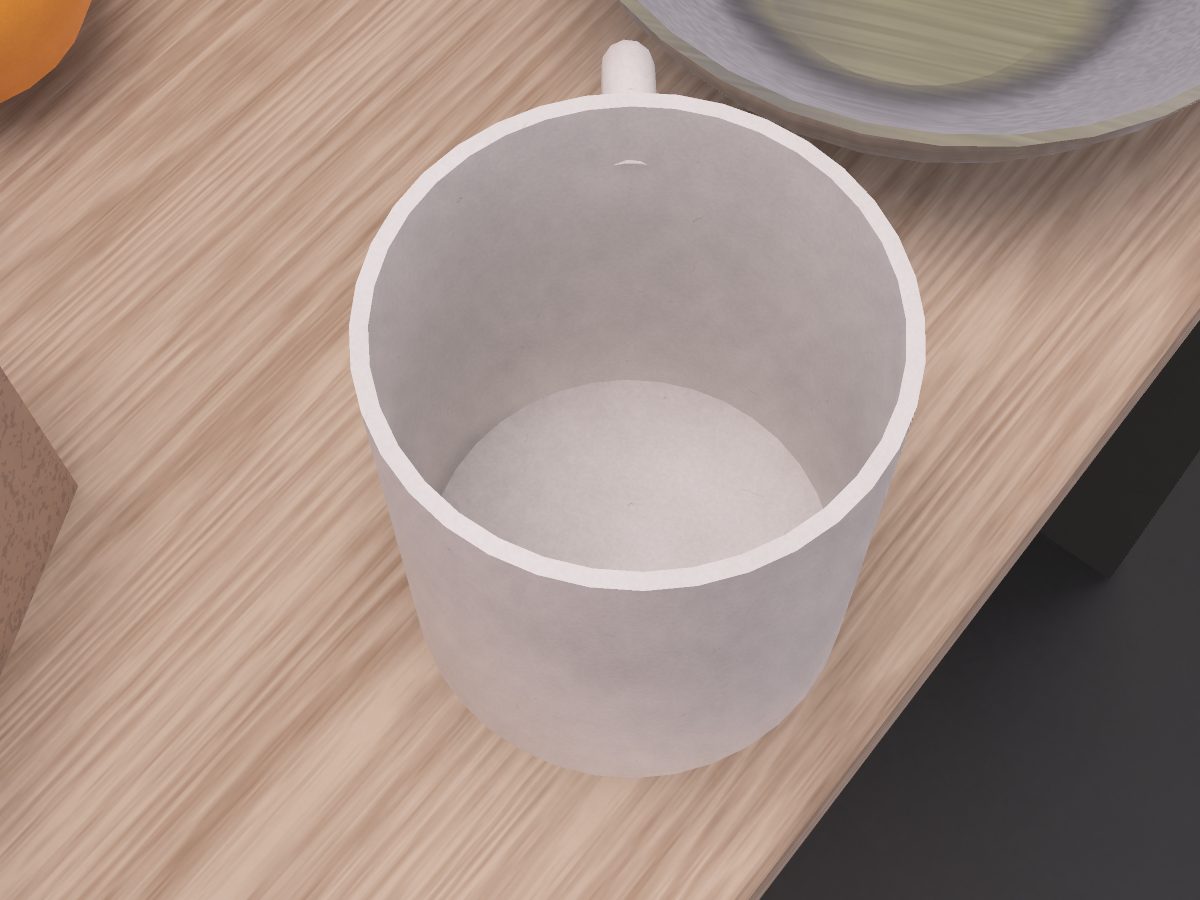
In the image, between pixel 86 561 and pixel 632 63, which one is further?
pixel 86 561

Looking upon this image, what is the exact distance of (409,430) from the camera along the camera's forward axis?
31.7cm

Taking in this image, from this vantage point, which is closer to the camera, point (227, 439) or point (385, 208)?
point (227, 439)

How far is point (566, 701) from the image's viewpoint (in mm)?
298

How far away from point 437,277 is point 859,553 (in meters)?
0.088

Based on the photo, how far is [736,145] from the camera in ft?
0.950

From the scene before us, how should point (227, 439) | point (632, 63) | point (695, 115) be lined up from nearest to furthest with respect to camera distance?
point (695, 115) < point (632, 63) < point (227, 439)

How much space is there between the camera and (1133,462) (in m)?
1.196

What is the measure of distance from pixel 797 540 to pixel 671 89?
0.625 ft

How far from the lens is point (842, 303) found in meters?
0.301

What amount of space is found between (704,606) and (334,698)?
115 millimetres

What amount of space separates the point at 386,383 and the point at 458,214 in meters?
0.032

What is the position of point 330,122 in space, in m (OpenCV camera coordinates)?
(-0.065, -0.079, 0.408)

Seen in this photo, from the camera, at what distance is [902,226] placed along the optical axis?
39.4cm

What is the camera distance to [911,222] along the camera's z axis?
39.4 centimetres

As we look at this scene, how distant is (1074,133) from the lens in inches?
13.54

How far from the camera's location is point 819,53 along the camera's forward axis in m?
0.411

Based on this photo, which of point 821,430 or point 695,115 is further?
point 821,430

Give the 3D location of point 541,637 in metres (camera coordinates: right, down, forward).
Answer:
(-0.009, 0.030, 0.272)

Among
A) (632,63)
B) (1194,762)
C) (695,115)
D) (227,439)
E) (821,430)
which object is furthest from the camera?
(1194,762)

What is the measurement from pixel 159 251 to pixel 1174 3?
0.246 meters

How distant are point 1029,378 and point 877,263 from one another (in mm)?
110

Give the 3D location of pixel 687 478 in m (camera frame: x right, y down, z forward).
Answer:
(0.019, 0.006, 0.360)
